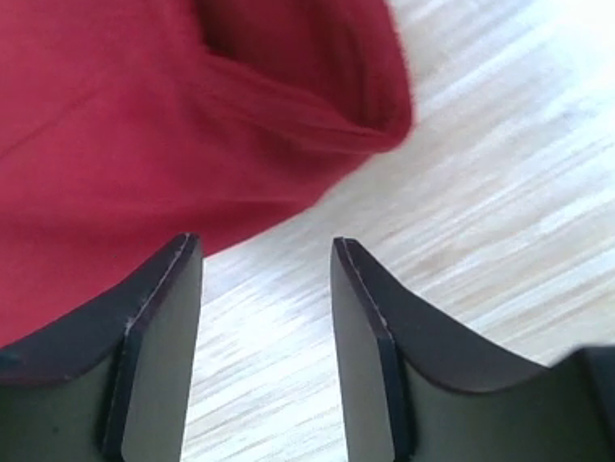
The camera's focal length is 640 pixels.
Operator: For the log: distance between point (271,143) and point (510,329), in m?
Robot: 0.088
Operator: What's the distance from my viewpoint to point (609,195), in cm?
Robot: 17.1
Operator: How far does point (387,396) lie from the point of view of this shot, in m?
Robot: 0.080
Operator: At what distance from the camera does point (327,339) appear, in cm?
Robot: 20.3
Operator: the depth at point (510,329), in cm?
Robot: 19.0
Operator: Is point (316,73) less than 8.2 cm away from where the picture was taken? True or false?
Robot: False.
